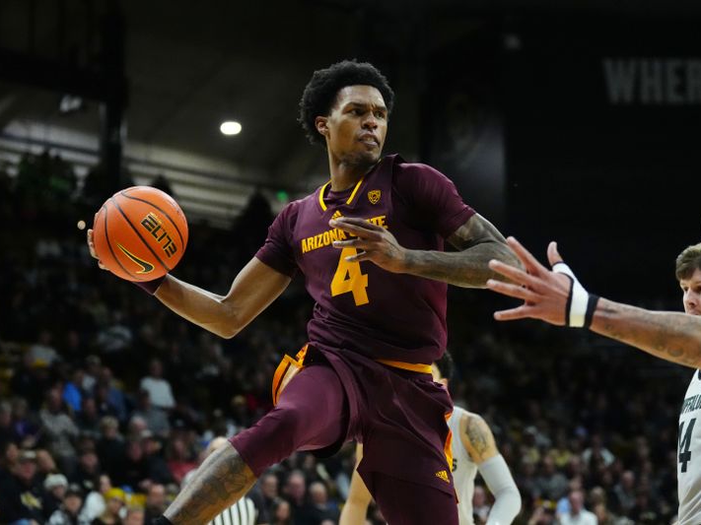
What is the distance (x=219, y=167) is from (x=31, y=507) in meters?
16.2

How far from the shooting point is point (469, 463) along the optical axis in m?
6.66

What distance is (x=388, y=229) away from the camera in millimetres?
4514

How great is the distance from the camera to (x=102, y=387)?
41.9ft

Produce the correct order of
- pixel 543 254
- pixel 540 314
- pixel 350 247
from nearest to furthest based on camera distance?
pixel 540 314 → pixel 350 247 → pixel 543 254

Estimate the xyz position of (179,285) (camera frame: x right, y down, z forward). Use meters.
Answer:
(-0.81, 0.11, 5.01)

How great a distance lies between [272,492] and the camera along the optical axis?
11852 mm

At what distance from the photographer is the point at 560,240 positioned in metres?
21.8

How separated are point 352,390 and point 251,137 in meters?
21.6

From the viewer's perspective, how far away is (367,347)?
4.43 meters

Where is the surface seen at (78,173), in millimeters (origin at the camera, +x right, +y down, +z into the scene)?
(-5986, -1952, 23195)

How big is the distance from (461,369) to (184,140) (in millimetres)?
8999

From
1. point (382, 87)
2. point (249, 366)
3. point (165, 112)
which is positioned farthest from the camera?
point (165, 112)

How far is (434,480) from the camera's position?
4.32 meters

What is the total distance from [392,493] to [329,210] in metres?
1.29

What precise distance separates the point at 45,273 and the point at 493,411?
7861mm

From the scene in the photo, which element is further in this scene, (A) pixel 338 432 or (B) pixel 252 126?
(B) pixel 252 126

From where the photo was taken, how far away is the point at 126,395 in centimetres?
1349

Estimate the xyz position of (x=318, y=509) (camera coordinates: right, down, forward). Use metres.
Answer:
(-0.35, 2.78, 11.82)

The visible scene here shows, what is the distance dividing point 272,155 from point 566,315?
916 inches

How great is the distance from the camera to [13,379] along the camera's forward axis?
12.5m

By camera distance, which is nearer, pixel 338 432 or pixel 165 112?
pixel 338 432

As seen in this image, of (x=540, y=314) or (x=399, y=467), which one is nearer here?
(x=540, y=314)
